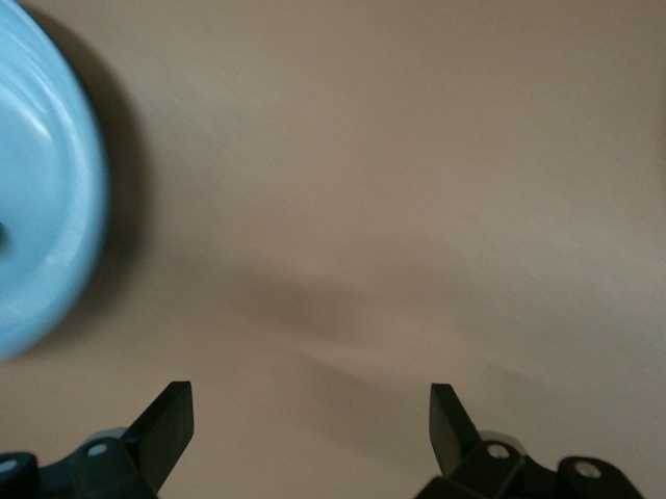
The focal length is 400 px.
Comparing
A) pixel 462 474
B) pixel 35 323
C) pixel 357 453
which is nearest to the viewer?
pixel 462 474

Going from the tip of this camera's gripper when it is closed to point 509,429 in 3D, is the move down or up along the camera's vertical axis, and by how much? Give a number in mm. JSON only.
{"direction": "down", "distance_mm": 33}

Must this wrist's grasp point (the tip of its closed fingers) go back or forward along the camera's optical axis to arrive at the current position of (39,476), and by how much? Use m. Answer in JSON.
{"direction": "back", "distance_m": 0.064}

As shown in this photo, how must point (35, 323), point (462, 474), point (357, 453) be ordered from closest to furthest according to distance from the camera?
point (462, 474)
point (35, 323)
point (357, 453)

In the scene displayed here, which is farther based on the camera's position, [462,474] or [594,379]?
[594,379]

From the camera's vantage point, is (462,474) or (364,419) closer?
(462,474)

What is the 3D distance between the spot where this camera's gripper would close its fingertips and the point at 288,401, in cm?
6.2

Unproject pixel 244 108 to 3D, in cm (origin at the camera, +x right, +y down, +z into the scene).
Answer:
(-4.6, -7.3, 20.3)

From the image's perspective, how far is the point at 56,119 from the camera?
0.652ft

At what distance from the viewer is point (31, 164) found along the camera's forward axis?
0.677 ft

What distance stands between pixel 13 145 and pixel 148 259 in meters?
0.09

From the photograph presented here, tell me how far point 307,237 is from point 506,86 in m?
0.12

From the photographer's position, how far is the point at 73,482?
9.6 centimetres

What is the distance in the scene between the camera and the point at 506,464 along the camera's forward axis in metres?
0.10

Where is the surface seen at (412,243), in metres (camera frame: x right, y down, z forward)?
(0.039, -0.005, 0.206)

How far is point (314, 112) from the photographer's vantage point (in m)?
0.20

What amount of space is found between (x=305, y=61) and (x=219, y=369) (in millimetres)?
168

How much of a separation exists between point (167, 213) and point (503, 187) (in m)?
0.17

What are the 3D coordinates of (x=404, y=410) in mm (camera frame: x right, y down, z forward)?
(37, 85, 218)

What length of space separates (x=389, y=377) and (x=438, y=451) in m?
0.08

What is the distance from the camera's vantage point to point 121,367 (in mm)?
224

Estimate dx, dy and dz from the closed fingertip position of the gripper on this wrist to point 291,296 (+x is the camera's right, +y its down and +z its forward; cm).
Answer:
(-1.3, -4.0, 4.9)

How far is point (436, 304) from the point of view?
210mm

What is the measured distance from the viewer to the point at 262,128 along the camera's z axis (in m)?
0.20

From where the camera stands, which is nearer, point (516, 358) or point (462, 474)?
point (462, 474)

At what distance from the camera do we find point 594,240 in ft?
0.66
